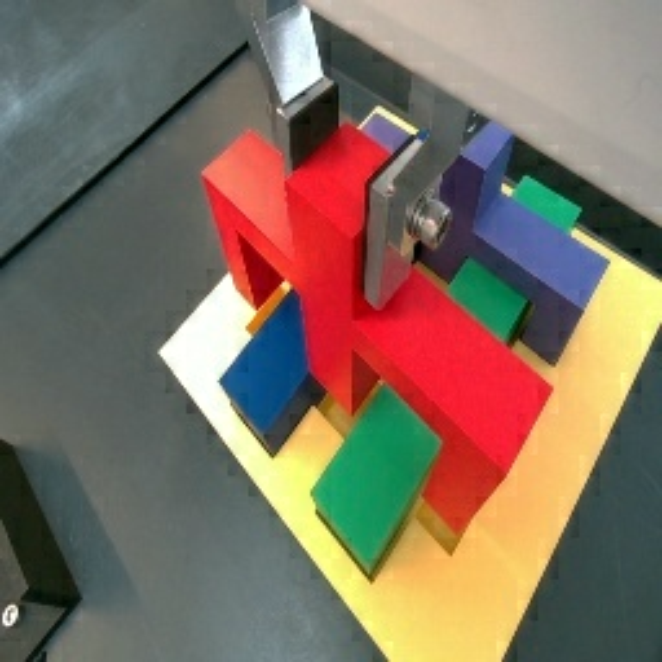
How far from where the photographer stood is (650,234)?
30.0 centimetres

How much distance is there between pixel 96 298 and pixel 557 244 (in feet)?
1.172

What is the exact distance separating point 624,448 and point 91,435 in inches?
14.77

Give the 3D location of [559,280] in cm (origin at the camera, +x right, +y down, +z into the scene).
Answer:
(12.0, -1.9, 20.3)

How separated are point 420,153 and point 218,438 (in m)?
0.230

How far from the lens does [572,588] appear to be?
232 millimetres

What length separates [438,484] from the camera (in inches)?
6.78

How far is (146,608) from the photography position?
255 millimetres

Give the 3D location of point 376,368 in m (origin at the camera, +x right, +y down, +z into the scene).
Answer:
(0.021, 0.011, 0.159)

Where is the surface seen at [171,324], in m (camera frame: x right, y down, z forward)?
(-0.127, -0.004, 0.338)

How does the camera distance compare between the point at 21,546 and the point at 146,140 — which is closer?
the point at 21,546

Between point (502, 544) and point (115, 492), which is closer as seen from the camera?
point (502, 544)

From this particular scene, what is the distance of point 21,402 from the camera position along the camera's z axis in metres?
0.325

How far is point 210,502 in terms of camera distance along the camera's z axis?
0.277m

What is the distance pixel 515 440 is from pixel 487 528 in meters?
0.086

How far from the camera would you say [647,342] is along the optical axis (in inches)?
9.01

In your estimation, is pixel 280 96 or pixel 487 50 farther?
pixel 280 96

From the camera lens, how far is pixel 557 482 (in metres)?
0.206

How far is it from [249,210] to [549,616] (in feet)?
0.771

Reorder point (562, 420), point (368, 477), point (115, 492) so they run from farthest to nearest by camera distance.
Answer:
point (115, 492), point (562, 420), point (368, 477)

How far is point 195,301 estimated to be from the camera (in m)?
0.345

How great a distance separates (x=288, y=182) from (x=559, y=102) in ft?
0.300

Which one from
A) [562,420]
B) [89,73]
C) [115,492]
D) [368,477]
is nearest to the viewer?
[368,477]
